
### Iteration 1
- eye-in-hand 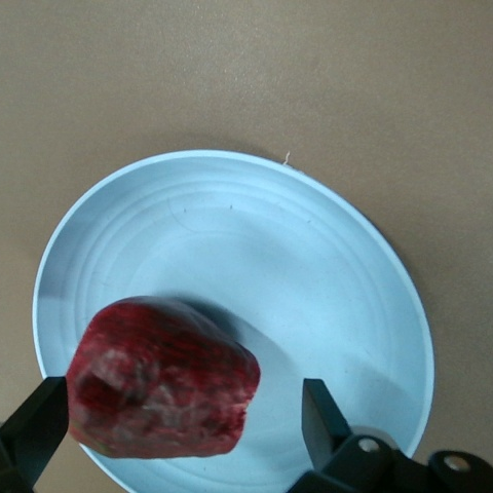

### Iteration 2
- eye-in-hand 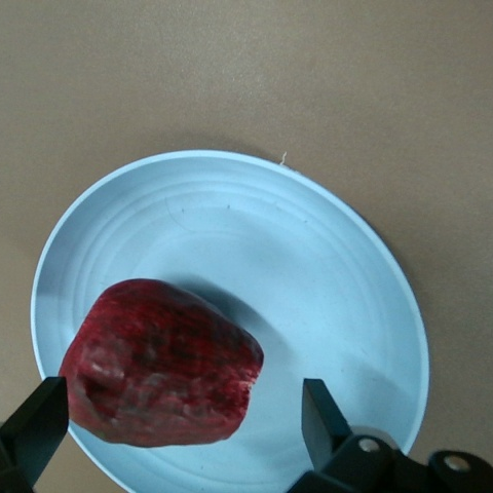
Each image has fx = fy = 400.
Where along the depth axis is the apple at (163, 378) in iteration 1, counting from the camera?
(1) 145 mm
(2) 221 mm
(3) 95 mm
1

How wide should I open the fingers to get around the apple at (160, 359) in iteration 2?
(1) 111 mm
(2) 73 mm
2

